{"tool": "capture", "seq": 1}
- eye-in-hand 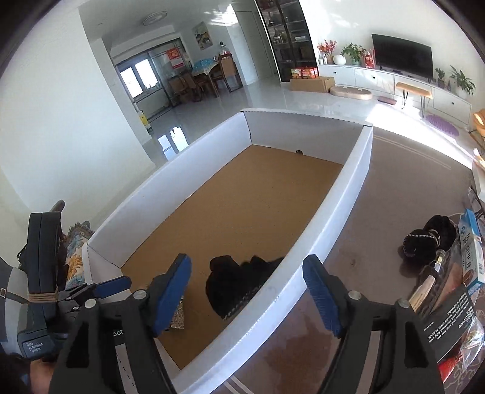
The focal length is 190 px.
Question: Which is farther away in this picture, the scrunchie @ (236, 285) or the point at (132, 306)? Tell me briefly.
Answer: Probably the scrunchie @ (236, 285).

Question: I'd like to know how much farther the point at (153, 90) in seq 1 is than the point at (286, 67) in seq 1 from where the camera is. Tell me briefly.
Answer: by 4.0 feet

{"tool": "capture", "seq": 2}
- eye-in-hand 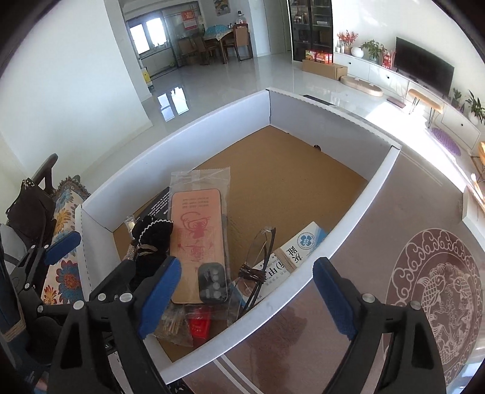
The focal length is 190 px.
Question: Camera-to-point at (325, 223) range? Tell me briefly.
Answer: Estimated at 0.9 feet.

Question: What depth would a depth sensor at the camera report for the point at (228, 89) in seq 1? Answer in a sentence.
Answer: It's roughly 11.6 feet from the lens.

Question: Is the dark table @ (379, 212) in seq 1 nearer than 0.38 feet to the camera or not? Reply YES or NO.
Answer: NO

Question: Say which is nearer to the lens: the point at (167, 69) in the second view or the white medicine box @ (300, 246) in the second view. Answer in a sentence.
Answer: It's the white medicine box @ (300, 246) in the second view.

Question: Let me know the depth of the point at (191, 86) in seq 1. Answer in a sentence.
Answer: The depth is 11.8 feet.

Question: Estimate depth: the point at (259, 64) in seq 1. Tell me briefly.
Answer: Roughly 11.6 feet from the viewpoint.

